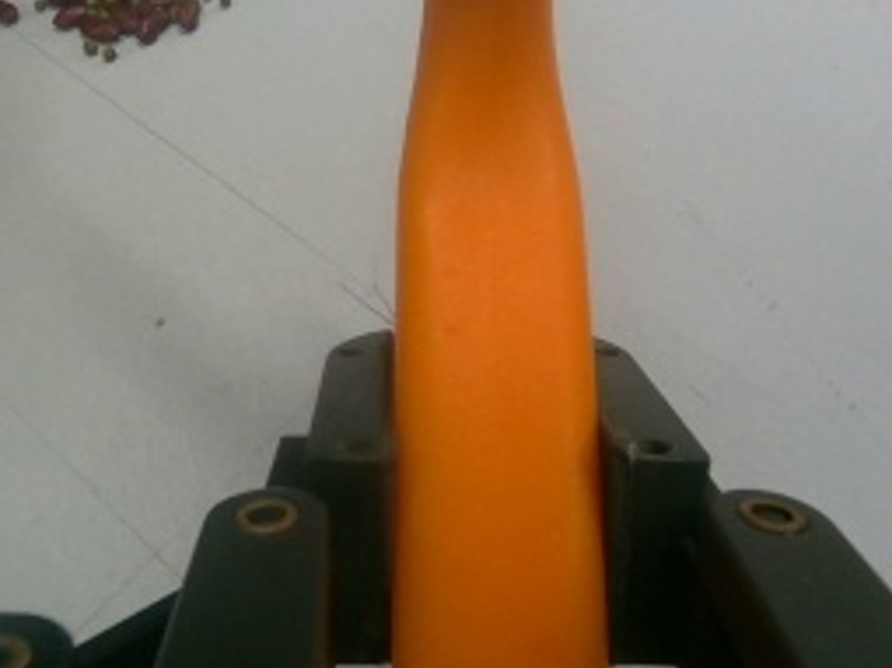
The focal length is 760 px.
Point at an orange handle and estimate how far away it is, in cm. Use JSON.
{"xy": [501, 606], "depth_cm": 7.6}
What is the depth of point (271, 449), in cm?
20.3
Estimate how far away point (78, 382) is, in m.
0.21
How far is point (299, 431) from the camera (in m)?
0.20
